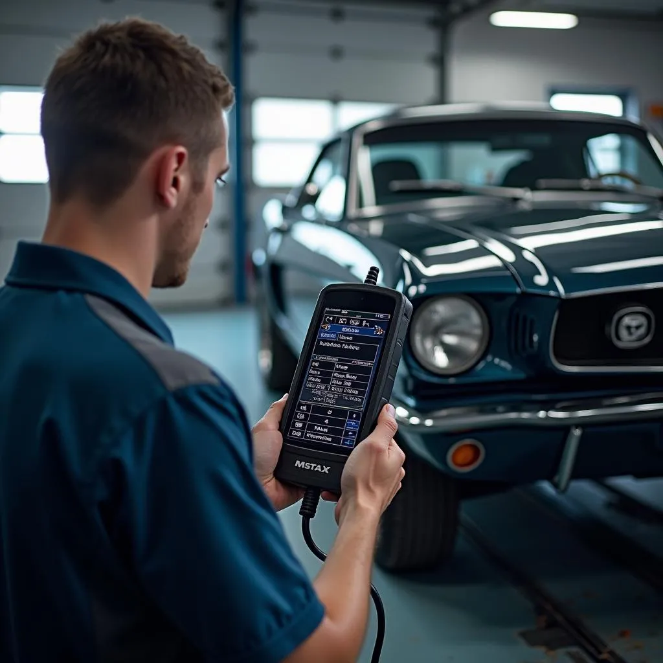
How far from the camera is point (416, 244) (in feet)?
8.13

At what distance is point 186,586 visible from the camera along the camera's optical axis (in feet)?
2.60

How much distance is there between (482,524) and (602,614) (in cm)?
75

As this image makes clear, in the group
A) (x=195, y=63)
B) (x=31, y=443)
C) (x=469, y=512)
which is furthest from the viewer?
(x=469, y=512)

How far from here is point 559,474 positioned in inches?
87.5

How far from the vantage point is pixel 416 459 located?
2.43 m

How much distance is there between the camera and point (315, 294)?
3.22 metres

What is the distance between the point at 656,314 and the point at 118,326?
1.86 metres

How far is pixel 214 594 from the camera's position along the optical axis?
2.62ft

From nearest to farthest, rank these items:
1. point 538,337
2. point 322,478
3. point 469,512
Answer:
point 322,478 < point 538,337 < point 469,512

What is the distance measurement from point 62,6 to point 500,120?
758 centimetres

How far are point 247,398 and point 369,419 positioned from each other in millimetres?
3641

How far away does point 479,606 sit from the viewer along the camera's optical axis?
243 cm

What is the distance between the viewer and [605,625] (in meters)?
2.29

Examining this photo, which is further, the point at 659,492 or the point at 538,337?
the point at 659,492

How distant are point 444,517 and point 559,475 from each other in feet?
1.46

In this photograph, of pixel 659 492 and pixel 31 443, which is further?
pixel 659 492

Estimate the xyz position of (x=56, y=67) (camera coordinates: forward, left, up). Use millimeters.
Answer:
(924, 317, 305)

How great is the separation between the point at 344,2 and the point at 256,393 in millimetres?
7165

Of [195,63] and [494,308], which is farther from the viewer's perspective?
[494,308]

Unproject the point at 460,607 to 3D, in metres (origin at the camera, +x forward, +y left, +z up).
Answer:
(2.43, -0.39, -0.84)

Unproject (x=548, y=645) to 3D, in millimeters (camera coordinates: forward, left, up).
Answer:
(2199, -595, -862)

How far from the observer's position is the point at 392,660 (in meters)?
2.15
